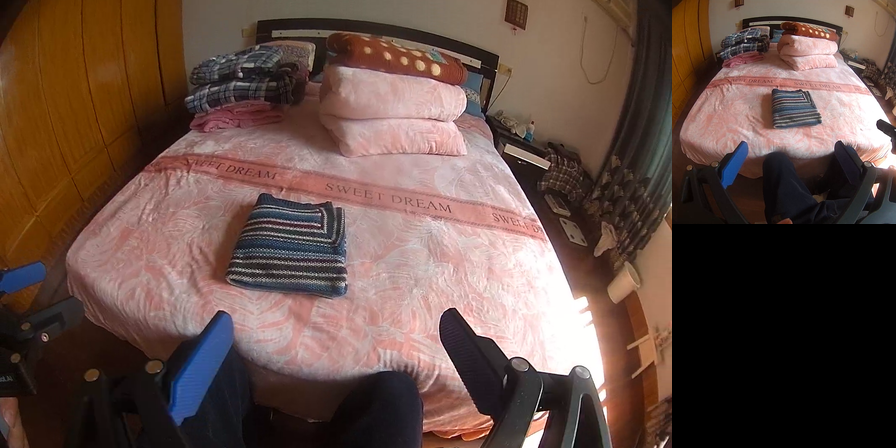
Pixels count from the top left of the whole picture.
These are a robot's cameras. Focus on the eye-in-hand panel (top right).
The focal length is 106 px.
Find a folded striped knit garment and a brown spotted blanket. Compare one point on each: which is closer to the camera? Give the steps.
Folded striped knit garment: pixel (795, 108), depth ~ 56.3 cm
Brown spotted blanket: pixel (811, 30), depth ~ 75.0 cm
Compare the depths: 56.3 < 75.0
Closer: folded striped knit garment
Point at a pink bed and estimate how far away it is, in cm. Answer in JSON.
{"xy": [721, 112], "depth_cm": 57.0}
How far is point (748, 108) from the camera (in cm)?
61.3
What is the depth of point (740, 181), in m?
0.702
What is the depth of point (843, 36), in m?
1.566
